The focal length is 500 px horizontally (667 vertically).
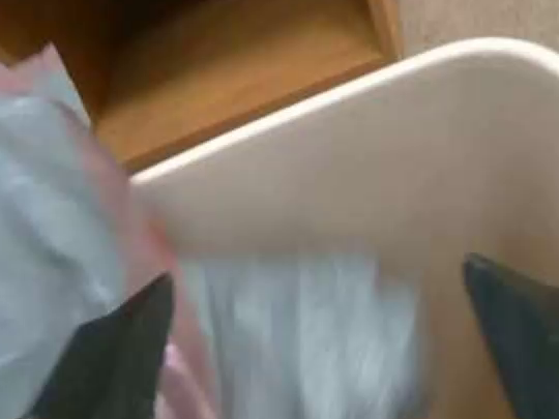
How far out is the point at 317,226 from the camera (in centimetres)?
26.1

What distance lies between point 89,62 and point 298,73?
298 mm

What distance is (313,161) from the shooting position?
240 mm

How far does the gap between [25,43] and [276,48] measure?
281mm

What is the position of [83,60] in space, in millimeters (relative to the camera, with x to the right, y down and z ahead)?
(-255, -144, 663)

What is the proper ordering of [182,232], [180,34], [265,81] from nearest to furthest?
1. [182,232]
2. [265,81]
3. [180,34]

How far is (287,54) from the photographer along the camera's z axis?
58.2 cm

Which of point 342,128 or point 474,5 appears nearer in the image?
point 342,128

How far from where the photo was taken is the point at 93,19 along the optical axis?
2.305 feet

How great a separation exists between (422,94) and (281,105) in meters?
0.350

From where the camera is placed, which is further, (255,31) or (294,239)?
(255,31)

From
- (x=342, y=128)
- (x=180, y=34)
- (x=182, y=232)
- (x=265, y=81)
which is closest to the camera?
(x=342, y=128)

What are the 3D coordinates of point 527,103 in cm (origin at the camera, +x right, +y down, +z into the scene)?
(9.7, -3.1, 19.8)

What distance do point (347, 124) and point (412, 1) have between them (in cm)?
45.5

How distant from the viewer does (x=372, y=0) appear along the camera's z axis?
18.81 inches

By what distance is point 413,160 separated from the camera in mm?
237

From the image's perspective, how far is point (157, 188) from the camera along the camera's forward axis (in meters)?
0.251

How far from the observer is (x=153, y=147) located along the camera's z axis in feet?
1.975

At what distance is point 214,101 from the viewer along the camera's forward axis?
594mm

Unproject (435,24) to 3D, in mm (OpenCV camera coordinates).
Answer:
(182, -162, 596)

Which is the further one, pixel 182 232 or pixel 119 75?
pixel 119 75

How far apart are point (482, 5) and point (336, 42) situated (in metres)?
0.174

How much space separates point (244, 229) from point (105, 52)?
0.528 meters
